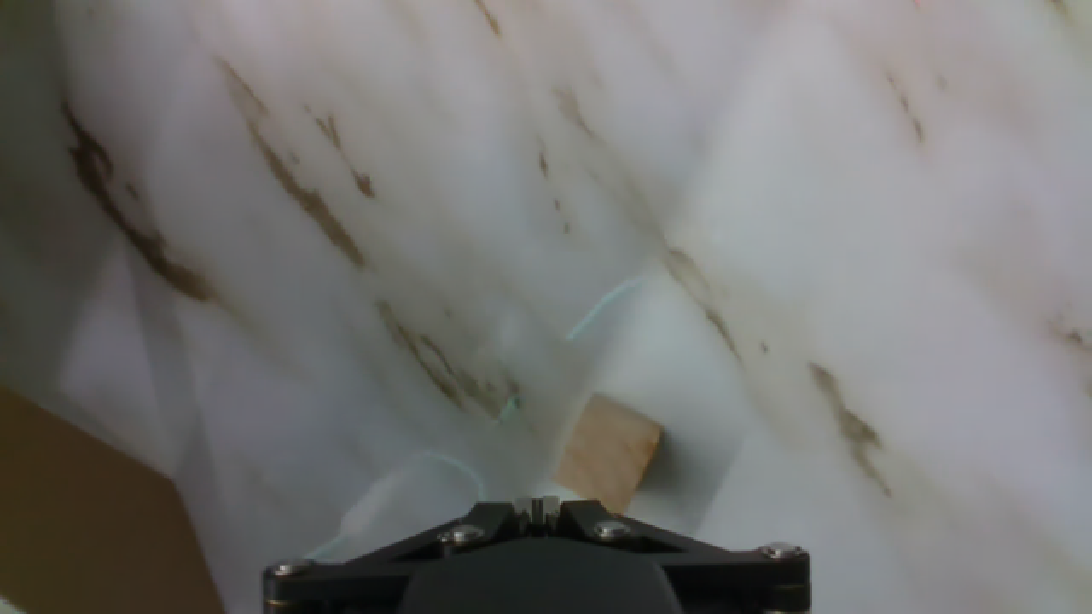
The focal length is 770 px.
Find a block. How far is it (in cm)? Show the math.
Location: (608, 454)
Edges: (572, 436), (644, 472)
Span in the image = √((644 − 572)² + (472 − 436)²) = 80 px
True span ≈ 2.9 cm
Distance = focal length × true span / span in the image = 770 × 2.9 / 80 = 27.9 cm
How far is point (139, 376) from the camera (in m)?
0.35
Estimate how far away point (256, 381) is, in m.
0.34
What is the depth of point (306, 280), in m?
0.33
